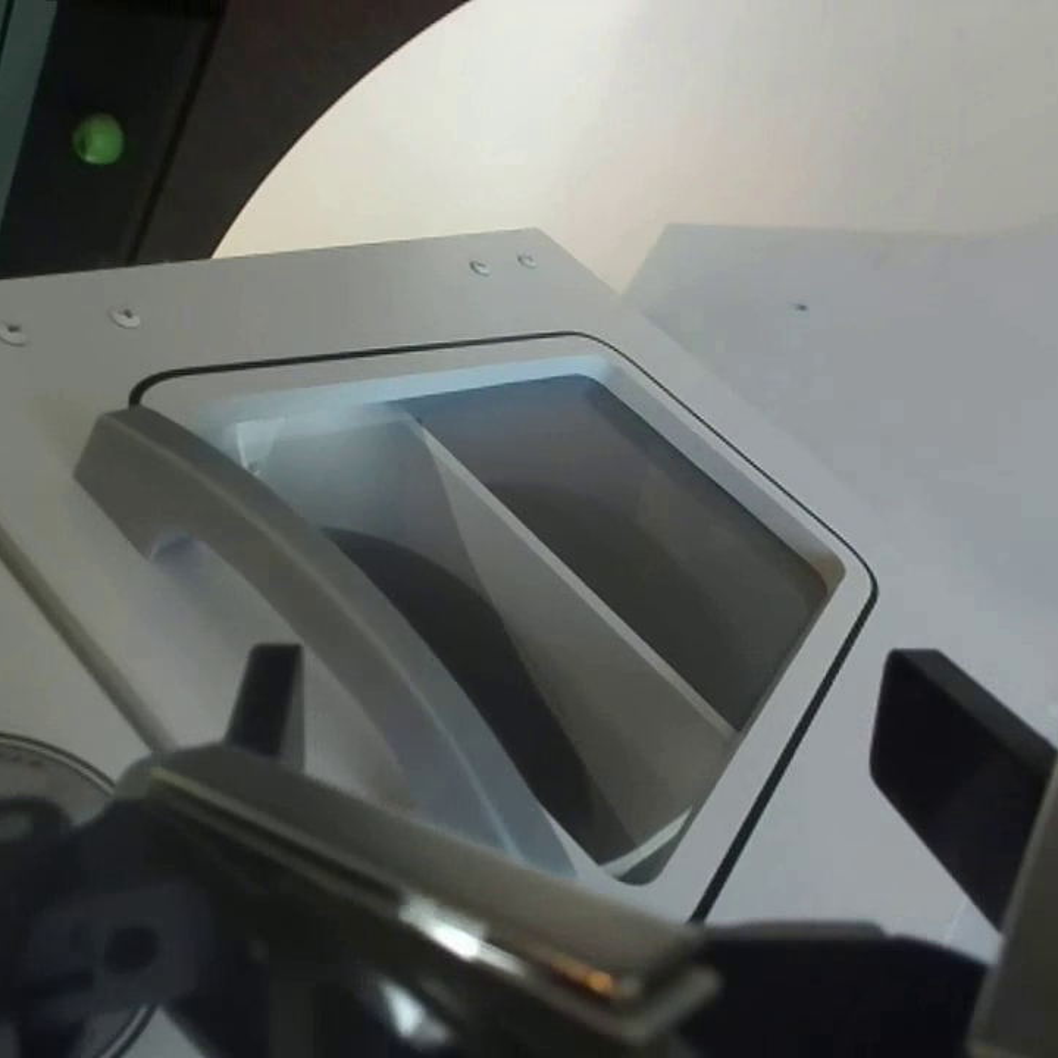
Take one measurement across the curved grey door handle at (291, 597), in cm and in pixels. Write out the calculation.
Real size ≈ 12.2 cm
Edges: (100, 418), (569, 858)
Size in the image = √((569 - 100)² + (858 - 418)²) = 643 px
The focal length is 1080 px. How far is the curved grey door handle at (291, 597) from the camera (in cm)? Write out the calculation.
Distance from the camera = focal length × real size / size in the image = 1080 × 12.2 / 643 = 20.5 cm
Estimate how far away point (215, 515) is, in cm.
20.2
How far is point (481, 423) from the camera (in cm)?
35.5
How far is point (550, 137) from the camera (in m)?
0.497
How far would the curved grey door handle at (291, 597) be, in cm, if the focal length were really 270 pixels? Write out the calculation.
Distance from the camera = focal length × real size / size in the image = 270 × 12.2 / 643 = 5.1 cm
